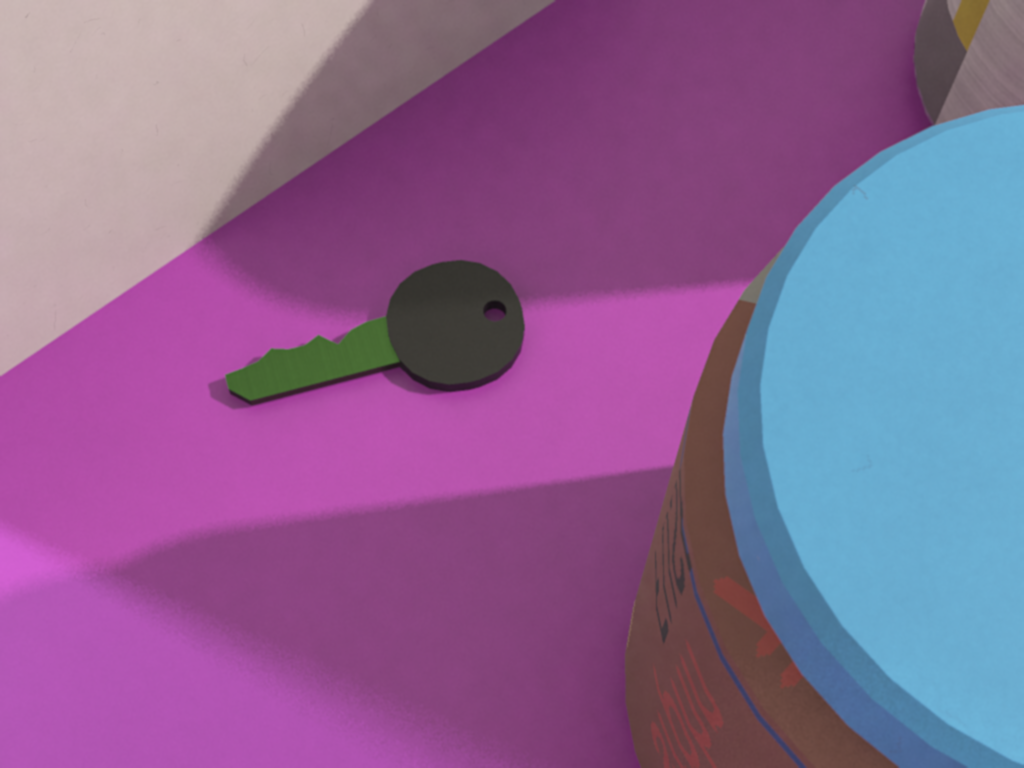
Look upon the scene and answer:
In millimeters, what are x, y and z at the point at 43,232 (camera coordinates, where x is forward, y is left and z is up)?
(266, 72, 23)

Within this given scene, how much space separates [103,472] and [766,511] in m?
0.146

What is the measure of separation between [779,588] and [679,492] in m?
0.029

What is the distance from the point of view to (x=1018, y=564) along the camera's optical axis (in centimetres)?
16.6

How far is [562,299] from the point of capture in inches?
11.69

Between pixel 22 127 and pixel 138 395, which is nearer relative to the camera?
pixel 22 127

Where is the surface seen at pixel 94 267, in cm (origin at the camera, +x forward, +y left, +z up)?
(28.4, 6.8, 1.9)

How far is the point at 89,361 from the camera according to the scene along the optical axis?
29.0 centimetres

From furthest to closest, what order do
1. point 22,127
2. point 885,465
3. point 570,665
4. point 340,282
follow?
point 340,282, point 570,665, point 22,127, point 885,465

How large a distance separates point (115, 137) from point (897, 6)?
0.150m

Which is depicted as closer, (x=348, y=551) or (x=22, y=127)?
(x=22, y=127)

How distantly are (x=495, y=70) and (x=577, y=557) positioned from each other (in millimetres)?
94

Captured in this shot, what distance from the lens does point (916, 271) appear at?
0.586 ft

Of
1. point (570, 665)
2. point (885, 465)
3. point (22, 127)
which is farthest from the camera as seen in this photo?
point (570, 665)

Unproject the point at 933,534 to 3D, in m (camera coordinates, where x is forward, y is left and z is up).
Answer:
(0.167, -0.041, -0.014)

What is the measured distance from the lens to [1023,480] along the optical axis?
16.9 cm

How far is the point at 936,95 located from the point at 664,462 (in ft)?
0.269

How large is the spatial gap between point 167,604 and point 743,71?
0.140 meters

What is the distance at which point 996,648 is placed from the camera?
16.2 cm

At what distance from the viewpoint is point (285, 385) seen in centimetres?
28.6

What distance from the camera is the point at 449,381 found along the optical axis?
287 mm

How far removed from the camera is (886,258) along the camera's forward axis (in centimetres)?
17.9

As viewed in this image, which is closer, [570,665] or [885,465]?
[885,465]
